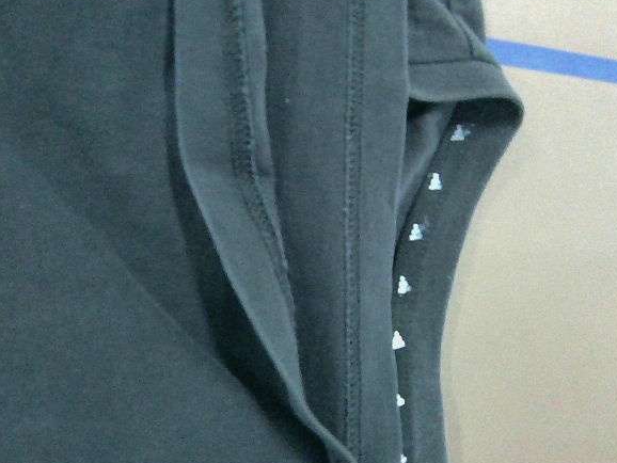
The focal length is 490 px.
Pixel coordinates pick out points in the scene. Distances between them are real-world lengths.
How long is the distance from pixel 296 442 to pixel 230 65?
0.12 meters

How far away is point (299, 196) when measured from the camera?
162 mm

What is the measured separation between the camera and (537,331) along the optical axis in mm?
197

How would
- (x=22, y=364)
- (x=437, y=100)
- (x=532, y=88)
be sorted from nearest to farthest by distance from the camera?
(x=22, y=364), (x=437, y=100), (x=532, y=88)

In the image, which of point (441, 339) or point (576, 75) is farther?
point (576, 75)

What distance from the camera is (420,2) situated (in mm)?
178

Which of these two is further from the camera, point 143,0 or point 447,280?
point 447,280

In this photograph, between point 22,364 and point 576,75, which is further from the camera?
point 576,75

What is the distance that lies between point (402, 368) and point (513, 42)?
136mm

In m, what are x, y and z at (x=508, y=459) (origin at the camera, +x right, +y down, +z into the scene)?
(0.079, 0.090, 0.192)

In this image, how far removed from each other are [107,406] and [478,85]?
16.2 cm

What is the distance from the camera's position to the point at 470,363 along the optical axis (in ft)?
0.62

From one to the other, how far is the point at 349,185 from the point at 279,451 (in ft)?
0.30

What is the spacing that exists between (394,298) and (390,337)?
14mm

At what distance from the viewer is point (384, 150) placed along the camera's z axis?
167 millimetres

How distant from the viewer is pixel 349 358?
163 millimetres

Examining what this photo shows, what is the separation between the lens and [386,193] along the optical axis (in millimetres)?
169

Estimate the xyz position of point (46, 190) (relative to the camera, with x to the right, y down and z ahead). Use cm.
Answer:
(-7.8, -1.2, 14.6)

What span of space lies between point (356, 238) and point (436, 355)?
54 mm

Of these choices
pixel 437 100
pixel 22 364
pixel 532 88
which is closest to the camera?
pixel 22 364

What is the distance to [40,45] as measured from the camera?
14.7cm

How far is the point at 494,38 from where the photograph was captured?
19.6 cm

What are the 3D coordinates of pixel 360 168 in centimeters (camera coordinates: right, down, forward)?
(1.7, -2.1, 16.5)
